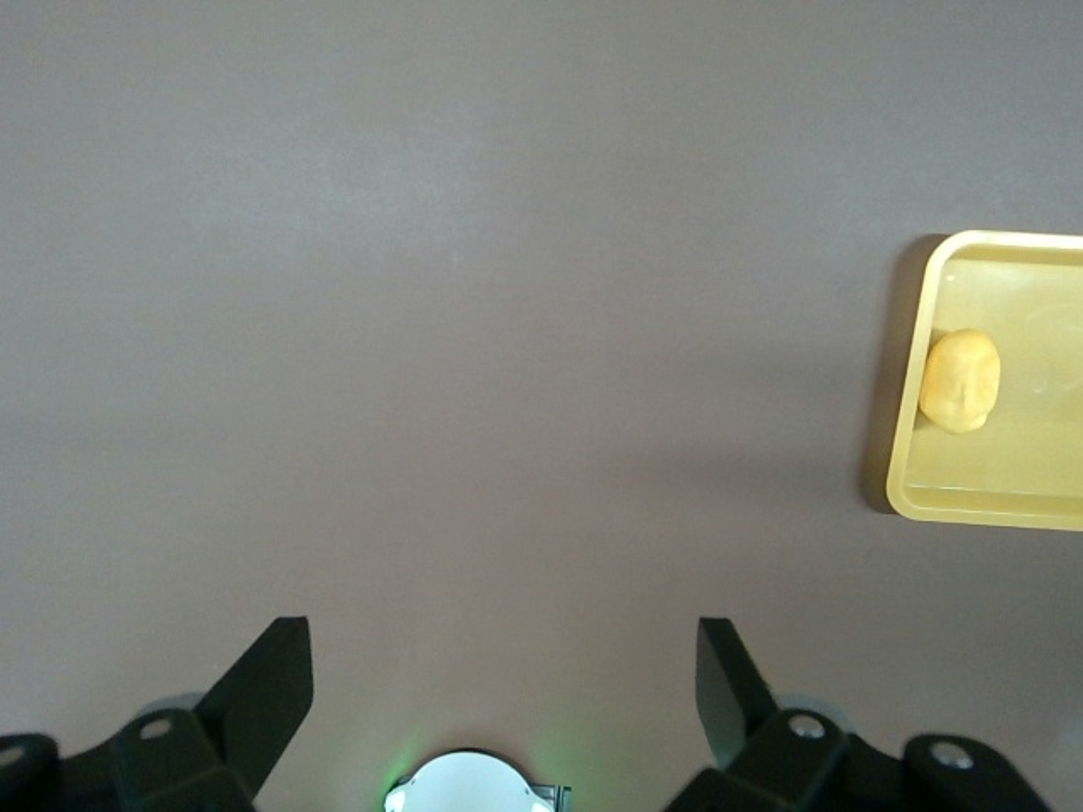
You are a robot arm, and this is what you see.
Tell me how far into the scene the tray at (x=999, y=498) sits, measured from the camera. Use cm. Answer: The depth is 61.0 centimetres.
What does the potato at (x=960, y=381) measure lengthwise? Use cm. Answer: It's about 9.1 centimetres long.
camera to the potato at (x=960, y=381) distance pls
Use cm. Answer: Roughly 54.8 centimetres.
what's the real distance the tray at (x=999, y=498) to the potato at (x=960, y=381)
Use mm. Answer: That's roughly 145 millimetres.
